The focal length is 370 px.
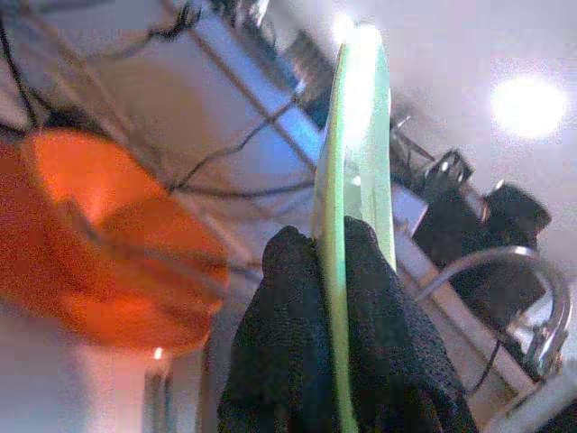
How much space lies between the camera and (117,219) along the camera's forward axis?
346mm

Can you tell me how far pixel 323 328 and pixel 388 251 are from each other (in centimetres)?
14.1

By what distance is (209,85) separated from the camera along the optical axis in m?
0.47

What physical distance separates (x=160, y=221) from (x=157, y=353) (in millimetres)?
139

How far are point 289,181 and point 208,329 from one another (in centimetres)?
24.4

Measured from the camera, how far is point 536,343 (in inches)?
15.73

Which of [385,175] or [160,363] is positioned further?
[160,363]

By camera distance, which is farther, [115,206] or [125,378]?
[115,206]

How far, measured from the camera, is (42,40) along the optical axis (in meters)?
0.43

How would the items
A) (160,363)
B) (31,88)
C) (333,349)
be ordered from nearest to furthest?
(333,349)
(160,363)
(31,88)

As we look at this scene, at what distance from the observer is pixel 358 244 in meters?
0.08

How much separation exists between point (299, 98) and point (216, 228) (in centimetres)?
21.8

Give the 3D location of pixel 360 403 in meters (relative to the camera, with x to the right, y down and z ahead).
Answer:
(0.011, 0.031, 0.061)

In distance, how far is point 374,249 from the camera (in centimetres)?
7.8

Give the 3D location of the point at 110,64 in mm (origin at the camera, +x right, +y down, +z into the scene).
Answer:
(-227, -193, 449)

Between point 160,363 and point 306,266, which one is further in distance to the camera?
point 160,363

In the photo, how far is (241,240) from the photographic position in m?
0.55

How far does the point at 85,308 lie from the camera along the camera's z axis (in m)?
0.25

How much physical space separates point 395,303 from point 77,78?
0.51 metres

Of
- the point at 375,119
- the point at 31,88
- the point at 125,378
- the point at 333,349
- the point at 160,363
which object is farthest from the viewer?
the point at 31,88

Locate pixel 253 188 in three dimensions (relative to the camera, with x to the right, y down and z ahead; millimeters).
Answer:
(-54, -43, 511)

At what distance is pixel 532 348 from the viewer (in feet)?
1.32

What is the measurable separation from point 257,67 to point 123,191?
0.772 feet
